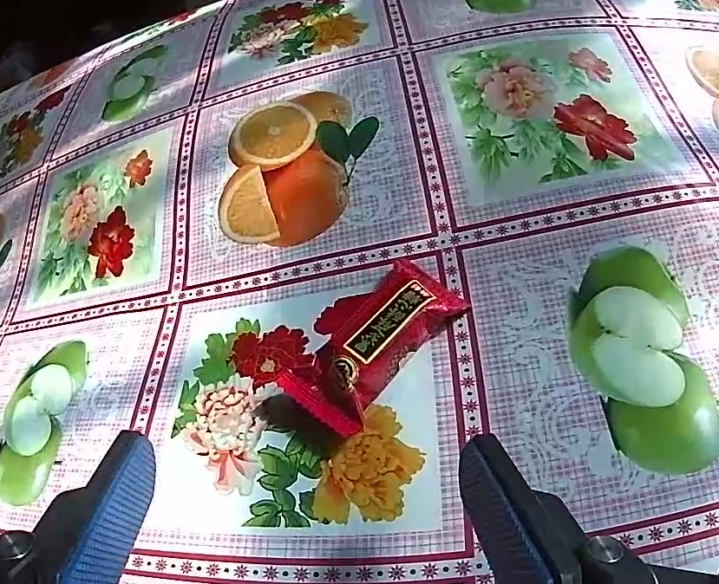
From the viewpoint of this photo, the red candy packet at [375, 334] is 17.6 cm away.
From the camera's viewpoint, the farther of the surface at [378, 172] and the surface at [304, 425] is the surface at [378, 172].
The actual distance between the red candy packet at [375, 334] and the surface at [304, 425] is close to 4.0 cm.
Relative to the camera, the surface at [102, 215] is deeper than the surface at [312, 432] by 10.0 cm.
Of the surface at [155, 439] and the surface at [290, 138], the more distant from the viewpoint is the surface at [290, 138].
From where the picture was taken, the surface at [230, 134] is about 26.7 cm away.
